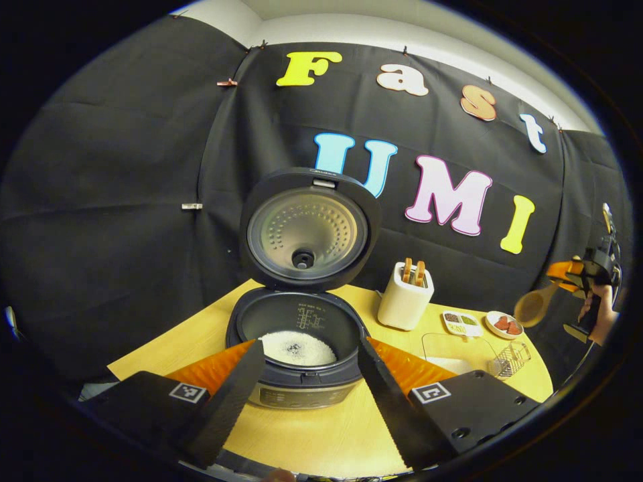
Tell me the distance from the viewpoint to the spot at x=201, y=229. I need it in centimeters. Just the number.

86.2

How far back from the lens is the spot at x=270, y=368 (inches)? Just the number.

8.6

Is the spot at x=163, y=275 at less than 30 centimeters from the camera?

No

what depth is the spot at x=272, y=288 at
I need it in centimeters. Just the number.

40.4

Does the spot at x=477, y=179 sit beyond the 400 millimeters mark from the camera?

Yes

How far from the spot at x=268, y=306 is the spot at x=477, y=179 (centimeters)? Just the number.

91.6

